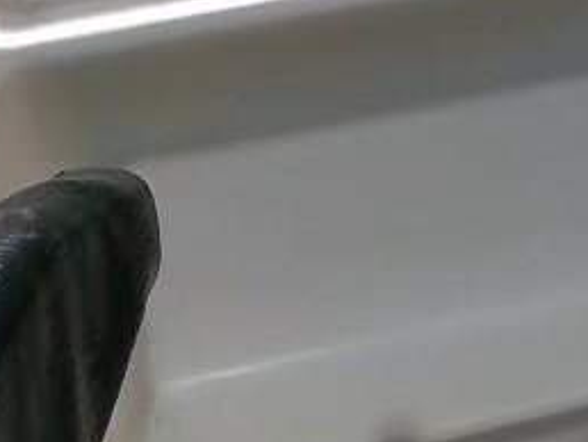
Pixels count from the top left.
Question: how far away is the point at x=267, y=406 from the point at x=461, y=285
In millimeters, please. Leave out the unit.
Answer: 102

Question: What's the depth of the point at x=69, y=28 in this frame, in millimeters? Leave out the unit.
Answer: 313

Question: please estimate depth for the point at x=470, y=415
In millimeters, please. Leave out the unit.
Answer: 392

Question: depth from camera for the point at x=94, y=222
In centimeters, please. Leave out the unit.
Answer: 8.5

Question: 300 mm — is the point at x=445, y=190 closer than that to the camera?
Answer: nope

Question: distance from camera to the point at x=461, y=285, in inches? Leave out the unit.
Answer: 16.7

